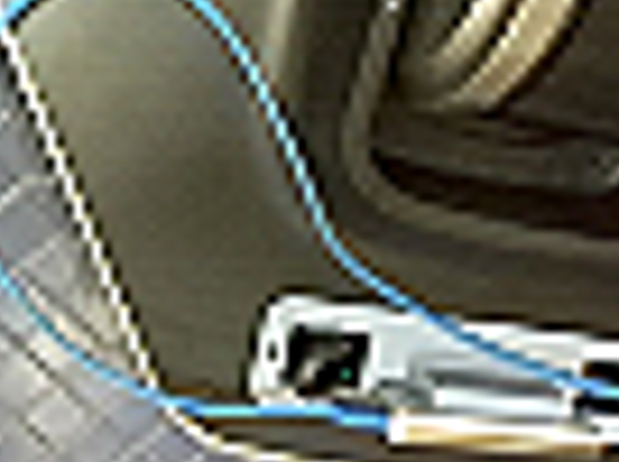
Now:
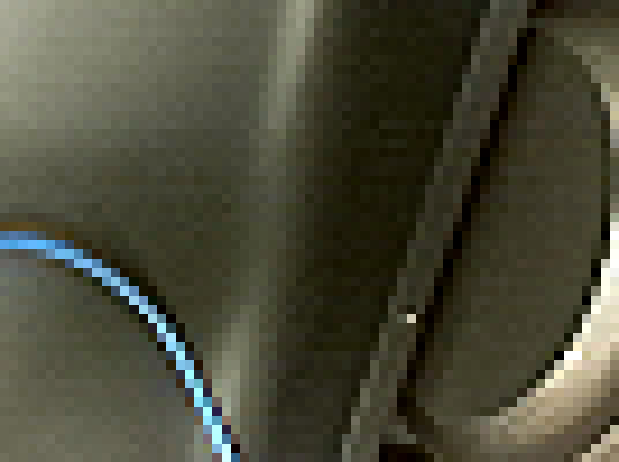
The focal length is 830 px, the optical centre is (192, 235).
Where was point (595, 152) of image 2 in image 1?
out of view
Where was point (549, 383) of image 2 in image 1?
[475, 8]
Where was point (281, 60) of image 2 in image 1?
out of view
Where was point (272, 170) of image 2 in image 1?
out of view
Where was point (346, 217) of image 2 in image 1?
out of view
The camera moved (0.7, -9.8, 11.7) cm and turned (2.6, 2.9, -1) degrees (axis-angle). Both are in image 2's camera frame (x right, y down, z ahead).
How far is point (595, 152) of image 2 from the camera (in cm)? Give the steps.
Same point in image 1: out of view, so can't triangulate
Depth ≈ 18.2 cm
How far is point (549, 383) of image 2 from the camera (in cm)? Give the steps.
Same point in image 1: (475, 8)
Lens distortion: small
With the camera's turn undone = (475, 8) rotated by (-2.6, -2.9, 1) degrees = (429, 56)
Disparity in y = 56 - 383 = -327 px
Pixels from centre = 56 - 235 = -179 px
Depth = (focal length * move down - pixels from centre * move ahead) / disparity = (830 * (-9.8) - (-179) * 11.7) / (-327) = (-8134 - (-2094.3)) / (-327) = -6039.7 / (-327) = 18.5 cm
